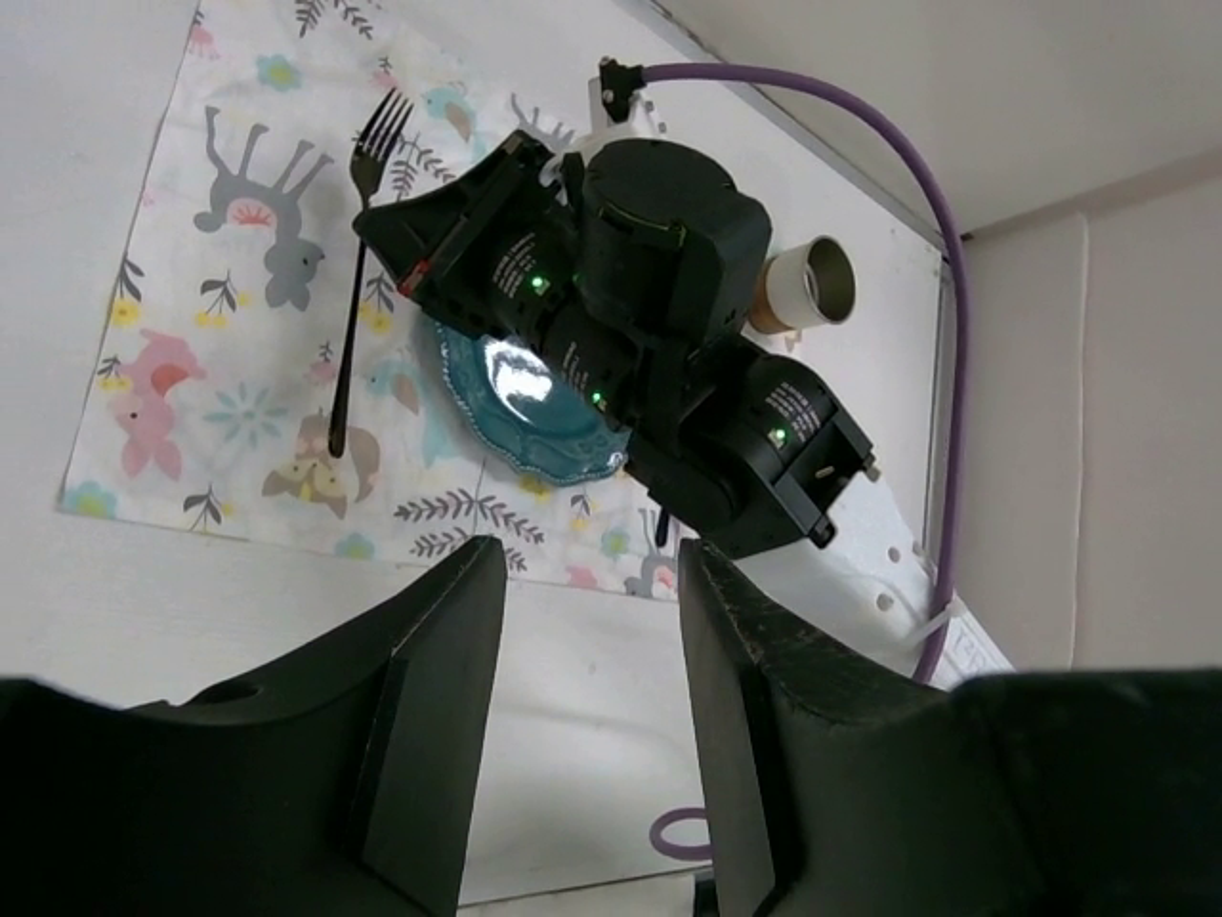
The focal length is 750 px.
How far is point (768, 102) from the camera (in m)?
0.737
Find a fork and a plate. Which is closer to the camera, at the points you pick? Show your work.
Fork: pixel (379, 138), depth ≈ 43.8 cm
Plate: pixel (524, 409), depth ≈ 53.3 cm
Compare the depths: 43.8 < 53.3
Answer: fork
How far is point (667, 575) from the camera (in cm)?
62.1
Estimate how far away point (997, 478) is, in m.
0.895
